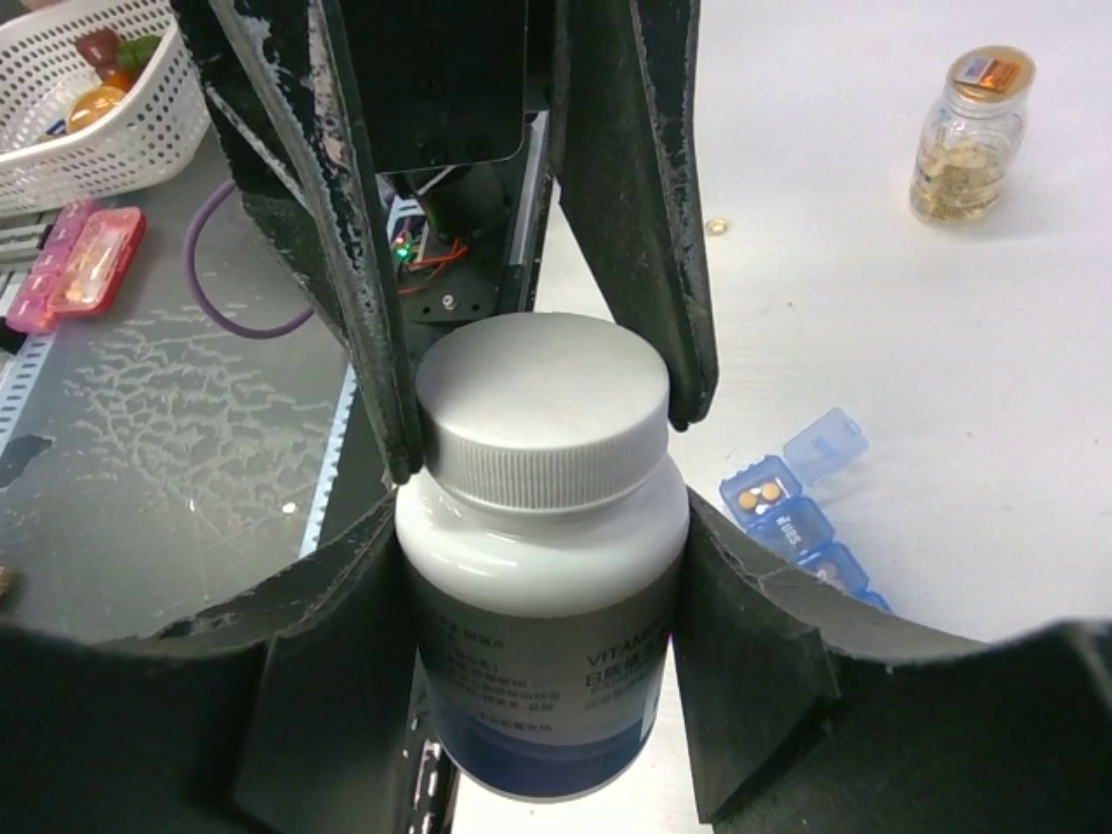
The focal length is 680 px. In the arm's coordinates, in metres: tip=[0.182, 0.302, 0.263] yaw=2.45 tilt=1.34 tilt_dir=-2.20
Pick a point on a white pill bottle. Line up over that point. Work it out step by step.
White pill bottle: pixel (542, 522)
Spot straight below the gripper: (547, 495)
Gap right in the image ≈ 0.013 m
Gap up in the image ≈ -0.022 m
Image right, in the arm's axes = (cos(yaw), sin(yaw)) = (cos(2.45), sin(2.45)) = (-0.770, 0.638)
Image up, in the arm's axes = (-sin(yaw), cos(yaw)) = (-0.638, -0.770)
Move = gap right × image right + gap up × image up = 0.013 × (-0.770, 0.638) + (-0.022) × (-0.638, -0.770) = (0.004, 0.025) m
New position = tip + move = (0.182, 0.302) + (0.004, 0.025) = (0.186, 0.327) m
Distance to move = √(0.004² + 0.025²) = 0.025 m
Lined up to begin with (within 0.02 m)? 0.025 ≥ 0.02, so no
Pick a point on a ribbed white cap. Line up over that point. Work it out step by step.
Ribbed white cap: pixel (542, 403)
Spot straight below the gripper: (547, 495)
Gap right in the image ≈ 0.015 m
Gap up in the image ≈ -0.007 m, after correcting for the viewing angle (in raw pixels, the point is above the landing spot)
Image right, in the arm's axes = (cos(yaw), sin(yaw)) = (cos(2.45), sin(2.45)) = (-0.770, 0.638)
Image up, in the arm's axes = (-sin(yaw), cos(yaw)) = (-0.638, -0.770)
Move = gap right × image right + gap up × image up = 0.015 × (-0.770, 0.638) + (-0.007) × (-0.638, -0.770) = (-0.007, 0.015) m
New position = tip + move = (0.182, 0.302) + (-0.007, 0.015) = (0.175, 0.317) m
Distance to move = √((-0.007)² + 0.015²) = 0.017 m
Lined up to begin with (within 0.02 m)? 0.017 < 0.02, so yes
